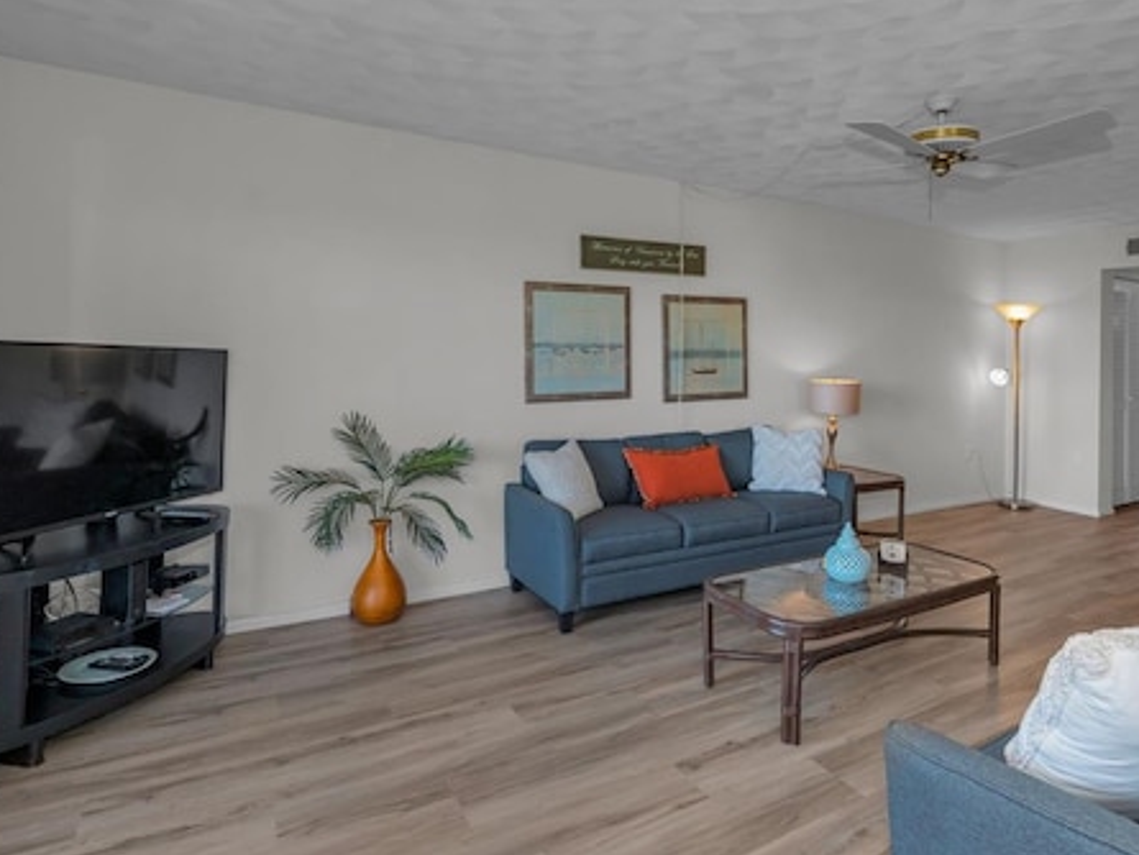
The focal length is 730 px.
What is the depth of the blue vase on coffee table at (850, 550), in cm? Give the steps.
Opposite edges: (846, 522), (846, 585)
Real span ~ 25.7 cm
Span in the image = 585 - 522 = 63 px
Distance = focal length * real span / span in the image = 730 * 25.7 / 63 = 297.8 cm
